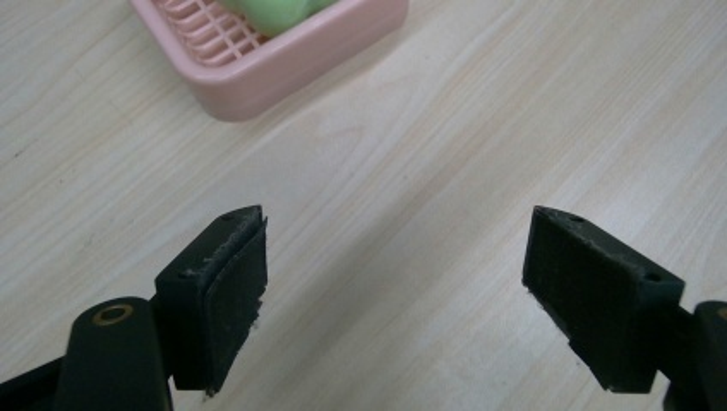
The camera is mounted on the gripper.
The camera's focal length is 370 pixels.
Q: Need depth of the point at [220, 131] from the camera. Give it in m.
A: About 0.181 metres.
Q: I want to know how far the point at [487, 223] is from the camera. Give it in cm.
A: About 17.4 centimetres.
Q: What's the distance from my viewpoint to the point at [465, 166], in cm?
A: About 18.0 centimetres.
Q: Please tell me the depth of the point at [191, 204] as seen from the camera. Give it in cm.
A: About 17.3 centimetres.
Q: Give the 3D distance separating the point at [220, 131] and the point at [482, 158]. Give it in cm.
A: About 12.8 centimetres.
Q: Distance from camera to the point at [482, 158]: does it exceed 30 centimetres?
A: No.
